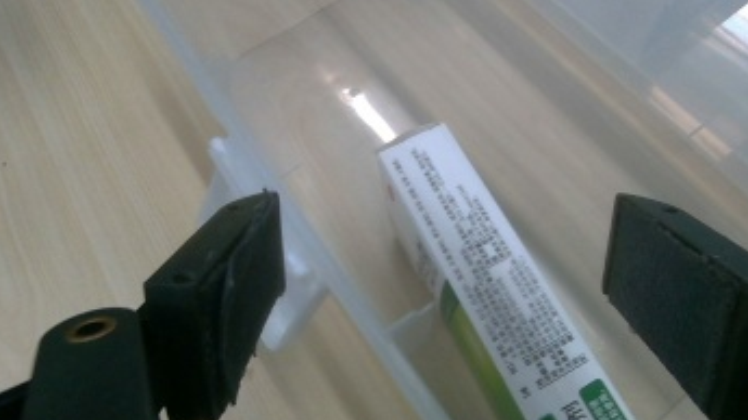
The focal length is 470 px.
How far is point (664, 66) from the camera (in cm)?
28.7
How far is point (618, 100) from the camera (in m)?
0.28
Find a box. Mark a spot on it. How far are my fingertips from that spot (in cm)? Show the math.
Where the fingertips would meet: pixel (437, 215), depth ≈ 11.2 cm
Box: pixel (473, 254), depth ≈ 14.7 cm
Ahead = object depth - fingertip depth = 14.7 - 11.2 = 3.5 cm
Right of the fingertips ≈ 1.4 cm
Down from the fingertips ≈ 1.4 cm
Distance = sqrt(ahead^2 + right^2 + down^2) = sqrt(3.5^2 + 1.4^2 + 1.4^2) = 4.0 cm
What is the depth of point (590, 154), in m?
0.27
